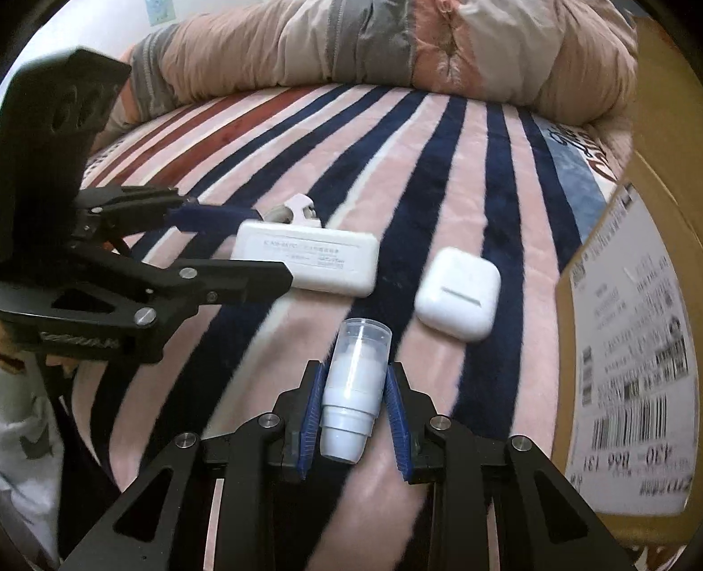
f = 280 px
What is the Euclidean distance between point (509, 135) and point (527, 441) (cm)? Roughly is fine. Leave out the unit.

38

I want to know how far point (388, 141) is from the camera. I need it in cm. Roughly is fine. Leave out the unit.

26

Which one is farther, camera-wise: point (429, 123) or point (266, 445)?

point (429, 123)

